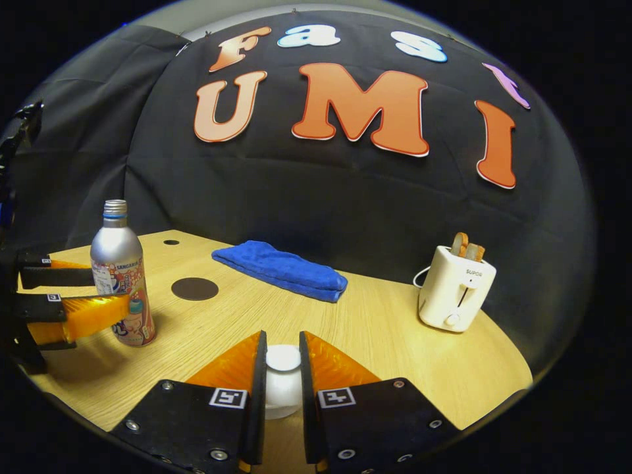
closer to camera (the spot at pixel 384,265 vs the dark round coaster at 194,288):
the dark round coaster at 194,288
the spot at pixel 269,376 distance from lens:
9 cm
far object the white teacup lid at 282,392 vs the bottle at 120,276:
the bottle
the white toaster at 453,289 camera range:
33 cm
depth reading for the folded blue towel at 282,268:
51 cm
viewer distance to the spot at pixel 409,343:
31 cm
the spot at pixel 243,326 depth (from camera):
29 cm
